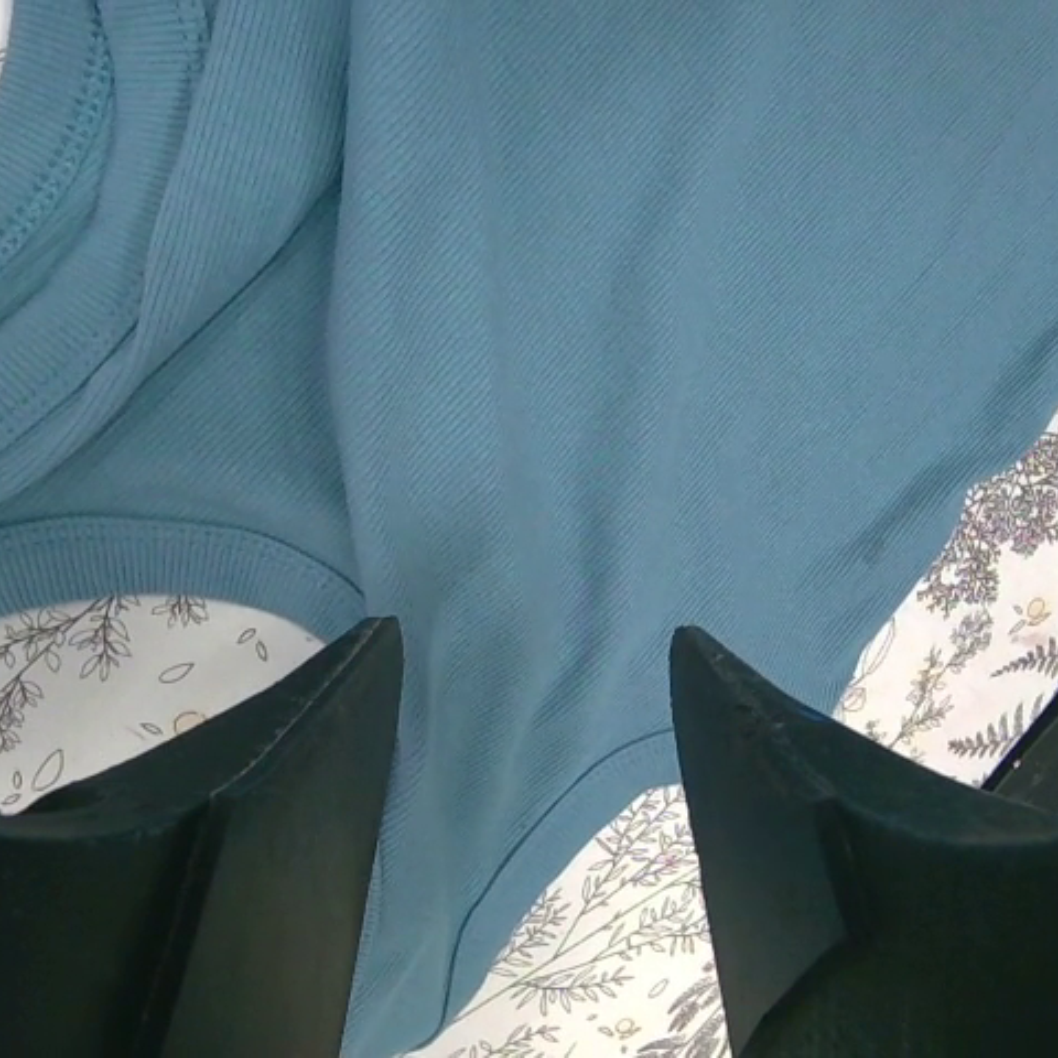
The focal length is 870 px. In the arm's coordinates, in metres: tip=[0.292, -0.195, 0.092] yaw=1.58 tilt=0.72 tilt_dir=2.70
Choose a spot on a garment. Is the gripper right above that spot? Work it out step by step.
Garment: at (437, 314)
Going straight down, the gripper lands at: (452, 565)
Gap right in the picture ≈ -0.002 m
Gap up in the picture ≈ 0.055 m
Picture right, in the arm's axes = (cos(yaw), sin(yaw)) = (cos(1.58), sin(1.58)) = (-0.009, 1.000)
Picture up, in the arm's axes = (-sin(yaw), cos(yaw)) = (-1.000, -0.009)
Move = gap right × picture right + gap up × picture up = -0.002 × (-0.009, 1.000) + 0.055 × (-1.000, -0.009) = (-0.055, -0.002) m
New position = tip + move = (0.292, -0.195) + (-0.055, -0.002) = (0.237, -0.197) m
Length of the move = √((-0.055)² + (-0.002)²) = 0.055 m
Lined up (within 0.02 m)? 0.055 ≥ 0.02, so no
